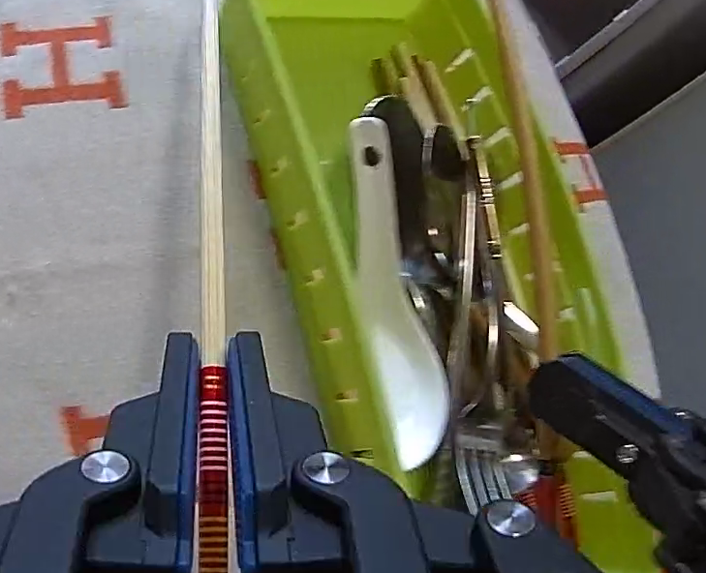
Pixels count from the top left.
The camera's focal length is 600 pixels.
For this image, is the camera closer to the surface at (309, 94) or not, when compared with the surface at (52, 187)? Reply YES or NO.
NO.
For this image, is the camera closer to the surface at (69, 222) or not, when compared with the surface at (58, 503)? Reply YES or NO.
NO.
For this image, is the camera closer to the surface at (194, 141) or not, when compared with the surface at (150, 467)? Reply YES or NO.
NO.
